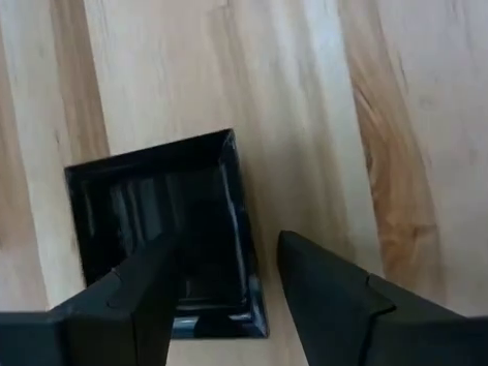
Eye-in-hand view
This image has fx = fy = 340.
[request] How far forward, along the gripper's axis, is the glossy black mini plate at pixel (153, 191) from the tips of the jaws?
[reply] 1.1 cm
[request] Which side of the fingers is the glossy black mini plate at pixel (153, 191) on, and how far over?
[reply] left by 2.8 cm
